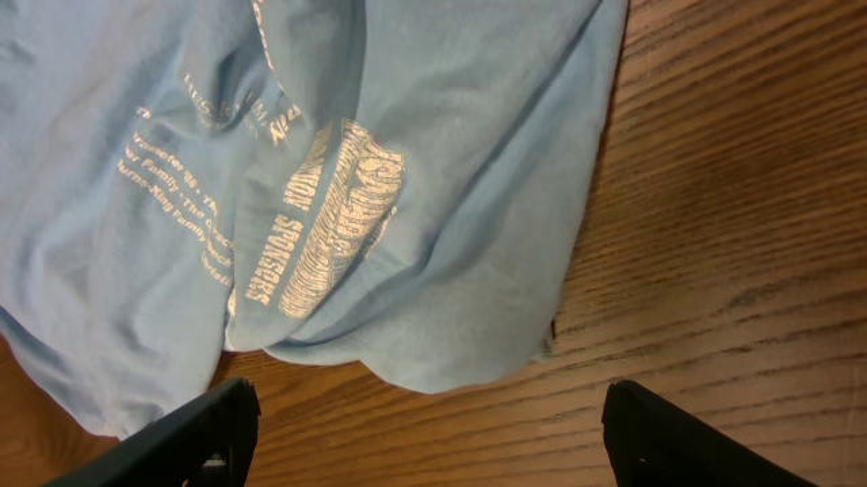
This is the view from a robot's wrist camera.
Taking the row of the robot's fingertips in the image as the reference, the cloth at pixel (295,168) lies above it.
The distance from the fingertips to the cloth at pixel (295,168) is 12.2 centimetres.
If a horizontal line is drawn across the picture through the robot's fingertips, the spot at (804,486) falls below it.
